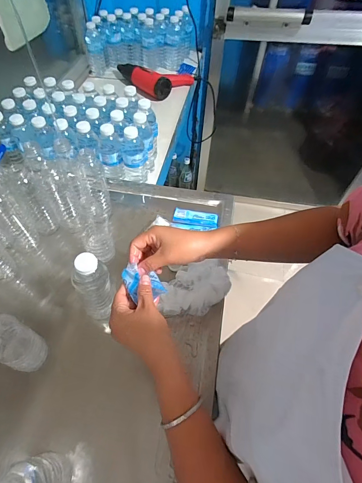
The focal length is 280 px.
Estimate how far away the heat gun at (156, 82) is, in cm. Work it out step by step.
Edge pixels: (116, 68), (194, 81)
True span ~ 29.1 cm
Span in pixels = sqrt((194 - 116)**2 + (81 - 68)**2) = 79 px
Depth = focal length * true span / span in pixels = 280 * 29.1 / 79 = 103.1 cm
